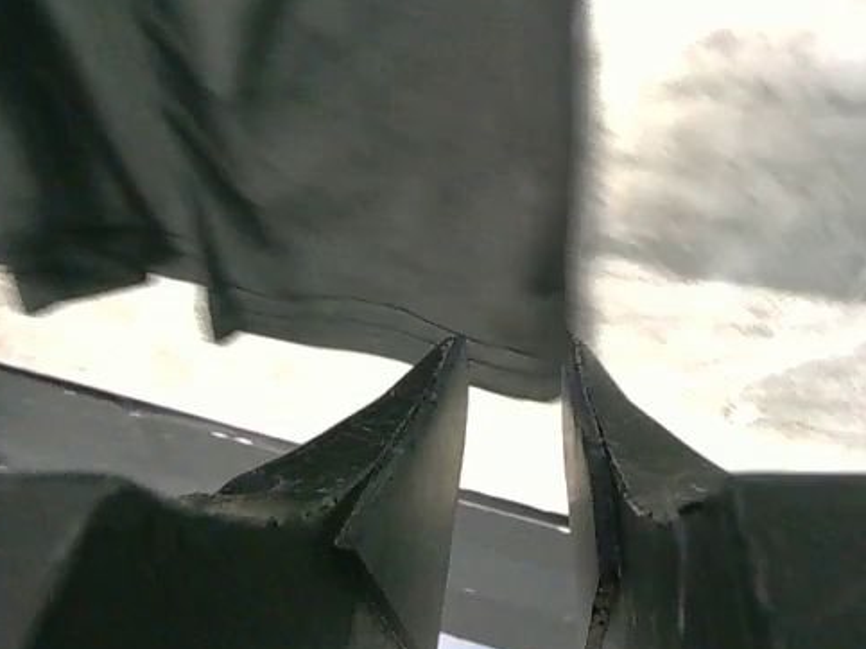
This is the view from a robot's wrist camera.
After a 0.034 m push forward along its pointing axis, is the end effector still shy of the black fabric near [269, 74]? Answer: Yes.
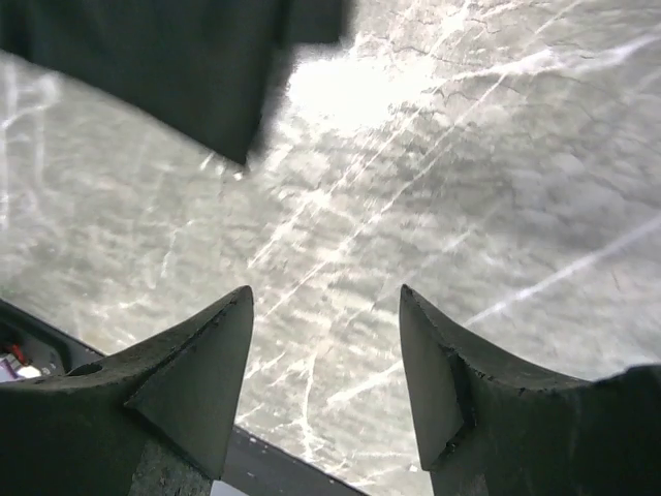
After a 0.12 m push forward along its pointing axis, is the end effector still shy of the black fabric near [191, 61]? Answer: No.
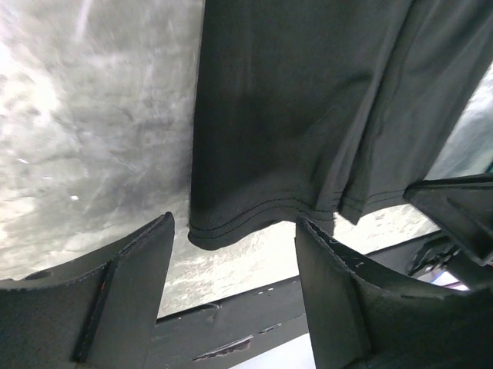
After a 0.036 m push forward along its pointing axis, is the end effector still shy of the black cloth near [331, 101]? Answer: Yes.
